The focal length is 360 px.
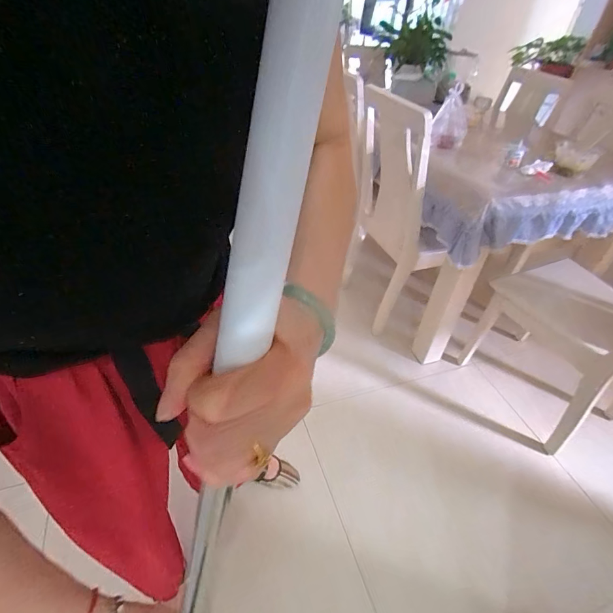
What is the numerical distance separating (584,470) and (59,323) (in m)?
1.871

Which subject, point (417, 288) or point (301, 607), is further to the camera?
point (417, 288)

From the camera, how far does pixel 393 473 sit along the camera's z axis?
3.996ft

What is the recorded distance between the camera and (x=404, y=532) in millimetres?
1102

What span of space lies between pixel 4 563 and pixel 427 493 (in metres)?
1.176

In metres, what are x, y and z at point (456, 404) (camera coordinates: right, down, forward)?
(0.597, 0.391, 1.449)

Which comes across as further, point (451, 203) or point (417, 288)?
point (417, 288)

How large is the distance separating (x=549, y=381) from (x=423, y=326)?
577 millimetres

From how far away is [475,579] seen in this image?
39.87 inches

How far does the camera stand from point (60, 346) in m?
0.333

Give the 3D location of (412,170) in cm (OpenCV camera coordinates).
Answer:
(35.9, -46.4, 123.9)

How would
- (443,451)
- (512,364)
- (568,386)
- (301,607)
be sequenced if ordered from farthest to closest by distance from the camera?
(512,364) > (568,386) > (443,451) > (301,607)

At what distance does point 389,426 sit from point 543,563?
546mm

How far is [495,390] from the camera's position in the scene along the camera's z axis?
1.514m

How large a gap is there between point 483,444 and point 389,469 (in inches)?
13.95

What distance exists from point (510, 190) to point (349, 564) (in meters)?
1.326

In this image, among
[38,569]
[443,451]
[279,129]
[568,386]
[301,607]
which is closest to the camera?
[279,129]

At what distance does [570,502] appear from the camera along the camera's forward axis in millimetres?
1105

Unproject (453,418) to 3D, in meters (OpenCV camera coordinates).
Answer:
(0.540, 0.410, 1.334)

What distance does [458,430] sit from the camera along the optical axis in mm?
1302

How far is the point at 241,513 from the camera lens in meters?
1.101

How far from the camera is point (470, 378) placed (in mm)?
1570

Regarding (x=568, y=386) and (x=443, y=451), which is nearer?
(x=443, y=451)
